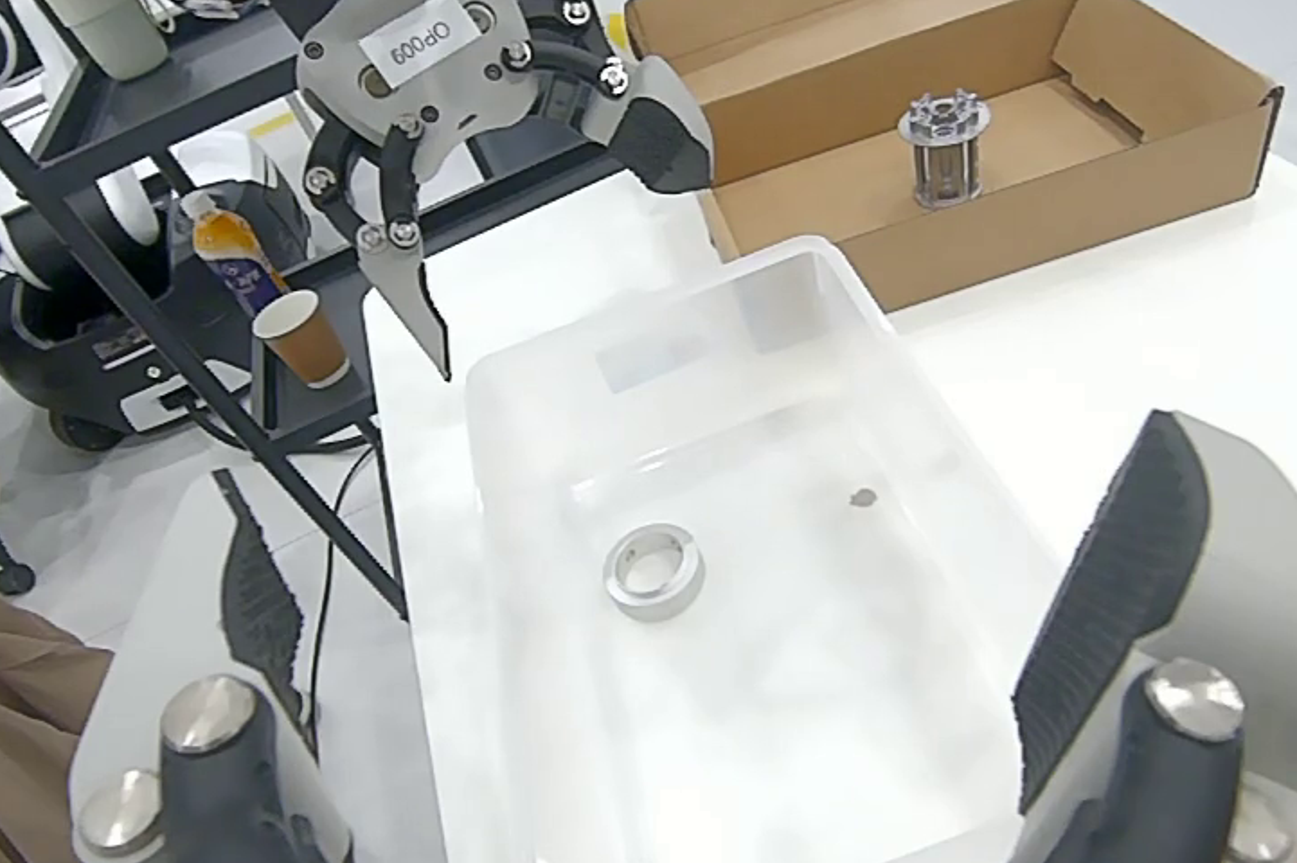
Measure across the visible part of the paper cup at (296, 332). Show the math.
True span ≈ 12.6 cm
Opposite edges: (279, 299), (325, 387)
Apparent span = √((325 - 279)² + (387 - 299)²) = 99 px
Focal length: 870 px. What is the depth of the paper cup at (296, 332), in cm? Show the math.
Depth = focal length × true span / apparent span = 870 × 12.6 / 99 = 110.7 cm
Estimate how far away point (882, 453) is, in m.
0.44
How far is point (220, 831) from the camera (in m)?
0.07
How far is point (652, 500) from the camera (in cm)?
46.3
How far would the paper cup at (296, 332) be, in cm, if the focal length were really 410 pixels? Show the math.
Depth = focal length × true span / apparent span = 410 × 12.6 / 99 = 52.2 cm
